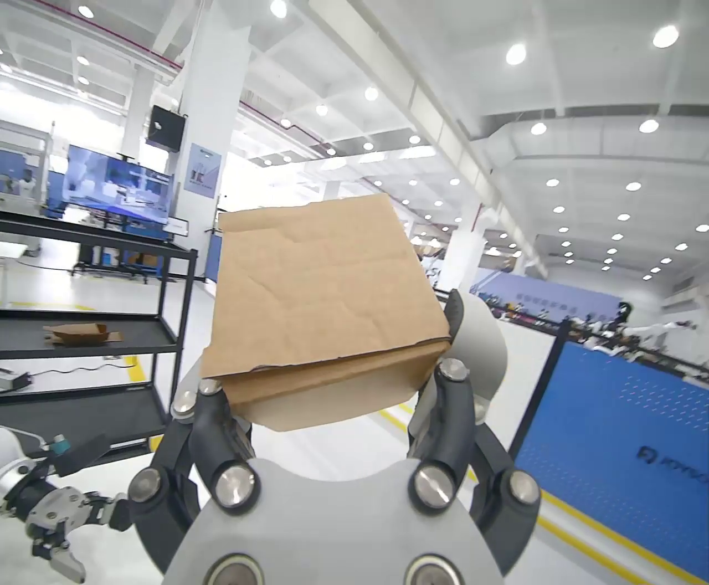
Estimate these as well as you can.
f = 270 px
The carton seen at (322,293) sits 10 cm from the camera.
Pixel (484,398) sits 8 cm from the camera.
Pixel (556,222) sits 527 cm from the camera.
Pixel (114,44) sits 310 cm from the camera.
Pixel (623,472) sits 126 cm from the camera.
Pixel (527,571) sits 114 cm from the camera.
